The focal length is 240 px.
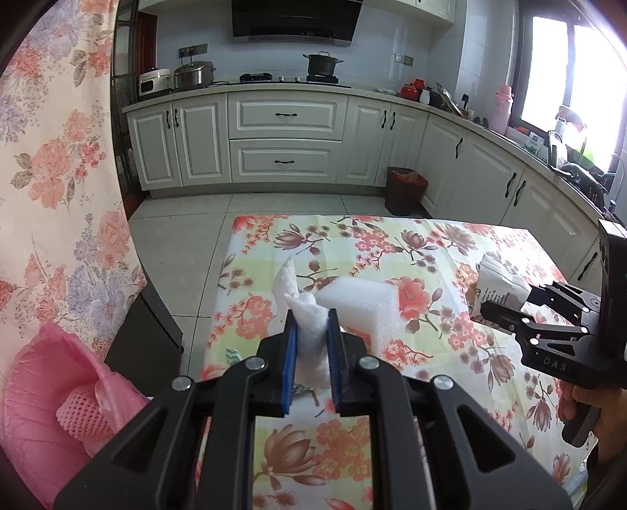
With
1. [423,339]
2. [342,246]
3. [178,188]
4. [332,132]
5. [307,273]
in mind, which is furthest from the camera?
[178,188]

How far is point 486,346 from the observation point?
0.25 metres

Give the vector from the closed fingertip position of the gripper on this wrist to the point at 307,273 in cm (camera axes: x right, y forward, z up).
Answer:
(-0.6, 20.1, 1.4)

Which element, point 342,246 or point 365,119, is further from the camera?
point 365,119

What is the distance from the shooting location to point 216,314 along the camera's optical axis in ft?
0.88

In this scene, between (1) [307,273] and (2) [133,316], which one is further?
(2) [133,316]

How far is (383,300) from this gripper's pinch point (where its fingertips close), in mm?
126

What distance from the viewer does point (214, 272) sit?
1117 mm

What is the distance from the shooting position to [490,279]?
0.18 m

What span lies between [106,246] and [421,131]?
179.4 cm

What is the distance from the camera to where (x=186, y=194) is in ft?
5.20

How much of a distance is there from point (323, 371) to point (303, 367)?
0.040ft

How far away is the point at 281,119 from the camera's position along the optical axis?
4.281 feet

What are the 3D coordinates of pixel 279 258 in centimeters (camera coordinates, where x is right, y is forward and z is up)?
(-4.6, 34.7, 0.0)

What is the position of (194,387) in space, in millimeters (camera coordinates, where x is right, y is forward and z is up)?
(-38, 63, -42)

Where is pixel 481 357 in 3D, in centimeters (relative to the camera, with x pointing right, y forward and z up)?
(22.4, 24.1, -13.0)

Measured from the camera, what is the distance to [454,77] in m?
1.16

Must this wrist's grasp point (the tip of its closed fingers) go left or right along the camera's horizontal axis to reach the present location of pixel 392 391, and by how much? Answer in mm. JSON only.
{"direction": "right", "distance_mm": 24}

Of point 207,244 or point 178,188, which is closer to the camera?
point 207,244

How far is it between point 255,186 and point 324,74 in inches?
36.97

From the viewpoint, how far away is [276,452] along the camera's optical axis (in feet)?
0.55

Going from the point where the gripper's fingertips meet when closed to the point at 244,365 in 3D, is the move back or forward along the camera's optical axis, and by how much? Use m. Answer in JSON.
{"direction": "back", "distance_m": 0.056}

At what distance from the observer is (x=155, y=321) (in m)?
0.60

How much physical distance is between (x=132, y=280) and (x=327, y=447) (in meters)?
0.54

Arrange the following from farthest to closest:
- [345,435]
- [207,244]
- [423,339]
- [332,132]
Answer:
1. [332,132]
2. [207,244]
3. [423,339]
4. [345,435]

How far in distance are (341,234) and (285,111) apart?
1.24m

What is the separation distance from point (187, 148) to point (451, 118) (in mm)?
1669
